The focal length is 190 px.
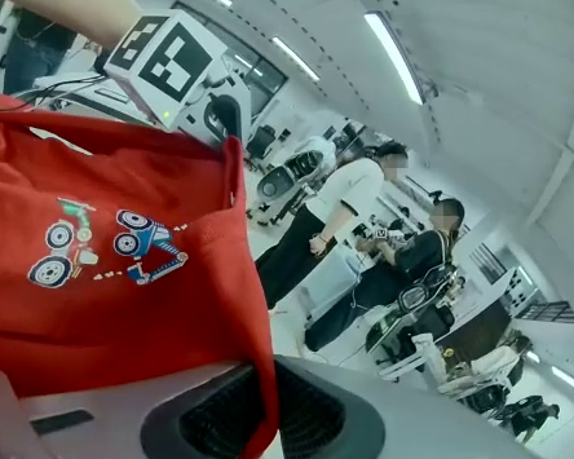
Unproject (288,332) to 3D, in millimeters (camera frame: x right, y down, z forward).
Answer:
(27, 872, 1512)

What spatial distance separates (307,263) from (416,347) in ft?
7.743

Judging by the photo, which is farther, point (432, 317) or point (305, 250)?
point (432, 317)

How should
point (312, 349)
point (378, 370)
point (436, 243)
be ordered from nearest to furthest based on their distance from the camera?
point (436, 243) < point (312, 349) < point (378, 370)

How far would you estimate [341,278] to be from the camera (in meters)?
1.702

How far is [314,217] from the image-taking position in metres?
1.195

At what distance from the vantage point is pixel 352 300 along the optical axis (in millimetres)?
1316

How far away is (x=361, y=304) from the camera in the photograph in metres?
1.279

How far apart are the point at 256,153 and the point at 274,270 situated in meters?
4.497

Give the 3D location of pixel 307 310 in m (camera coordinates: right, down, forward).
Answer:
(0.222, 0.852, 1.946)

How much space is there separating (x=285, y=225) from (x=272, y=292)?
212.5 centimetres

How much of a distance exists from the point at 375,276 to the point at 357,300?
0.215 meters

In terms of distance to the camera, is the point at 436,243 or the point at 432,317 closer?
the point at 436,243

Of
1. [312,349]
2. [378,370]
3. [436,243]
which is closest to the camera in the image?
[436,243]

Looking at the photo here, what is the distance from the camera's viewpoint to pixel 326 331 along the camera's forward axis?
133.1cm

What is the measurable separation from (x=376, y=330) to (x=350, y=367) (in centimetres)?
81.7

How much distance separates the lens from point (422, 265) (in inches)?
43.84

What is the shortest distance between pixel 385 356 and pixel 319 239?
2563 mm

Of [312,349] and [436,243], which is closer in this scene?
[436,243]

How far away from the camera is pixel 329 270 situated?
1.838 m

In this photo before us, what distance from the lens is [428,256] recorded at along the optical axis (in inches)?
42.86

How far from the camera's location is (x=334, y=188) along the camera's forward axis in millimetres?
1192

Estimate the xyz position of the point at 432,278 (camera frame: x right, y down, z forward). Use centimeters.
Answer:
(93.2, 28.0, 107.9)
